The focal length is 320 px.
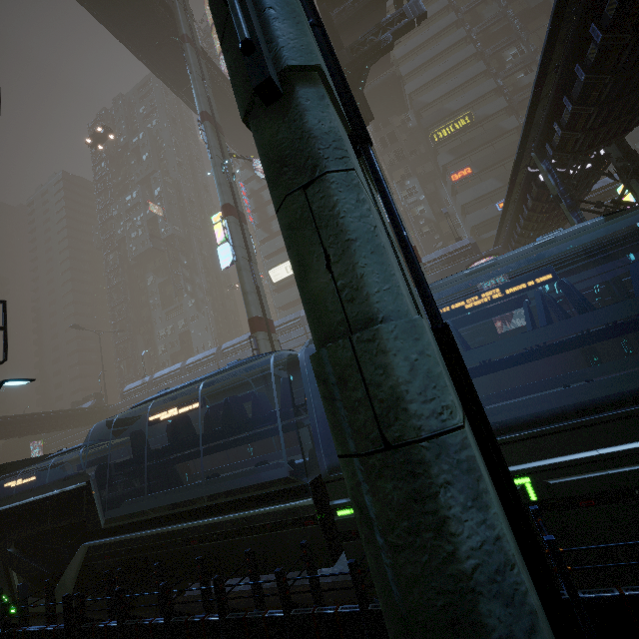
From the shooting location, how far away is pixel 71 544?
870cm

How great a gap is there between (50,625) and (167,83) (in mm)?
45471

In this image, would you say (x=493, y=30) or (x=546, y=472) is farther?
(x=493, y=30)

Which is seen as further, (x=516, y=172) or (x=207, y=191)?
(x=207, y=191)

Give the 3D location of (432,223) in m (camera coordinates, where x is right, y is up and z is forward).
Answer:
(14.51, 12.34, 40.91)

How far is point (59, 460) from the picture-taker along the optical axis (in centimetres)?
1179

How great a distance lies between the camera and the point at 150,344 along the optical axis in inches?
2485

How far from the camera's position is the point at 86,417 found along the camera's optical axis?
41656 mm

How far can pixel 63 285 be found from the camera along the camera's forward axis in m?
78.7

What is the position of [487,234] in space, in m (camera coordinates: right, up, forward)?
(19.30, 9.79, 36.66)

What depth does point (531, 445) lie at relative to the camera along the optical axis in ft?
15.9

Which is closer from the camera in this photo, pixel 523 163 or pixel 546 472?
pixel 546 472

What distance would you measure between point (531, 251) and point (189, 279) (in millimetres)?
61208

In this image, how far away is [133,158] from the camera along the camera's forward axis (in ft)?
241

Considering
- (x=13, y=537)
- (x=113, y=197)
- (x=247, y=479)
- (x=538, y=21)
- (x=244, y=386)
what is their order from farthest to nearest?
(x=113, y=197), (x=538, y=21), (x=244, y=386), (x=13, y=537), (x=247, y=479)

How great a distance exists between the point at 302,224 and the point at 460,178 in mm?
43588

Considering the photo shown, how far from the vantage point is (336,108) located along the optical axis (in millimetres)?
2811

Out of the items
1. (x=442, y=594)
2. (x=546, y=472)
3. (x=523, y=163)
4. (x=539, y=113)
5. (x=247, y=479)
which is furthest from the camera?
(x=523, y=163)

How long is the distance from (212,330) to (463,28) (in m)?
57.9

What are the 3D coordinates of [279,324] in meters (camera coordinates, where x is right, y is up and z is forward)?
(-4.52, -0.61, 35.72)

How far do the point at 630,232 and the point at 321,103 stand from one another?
3197cm

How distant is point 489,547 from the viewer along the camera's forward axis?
1.54 m

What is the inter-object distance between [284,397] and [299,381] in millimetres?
26681
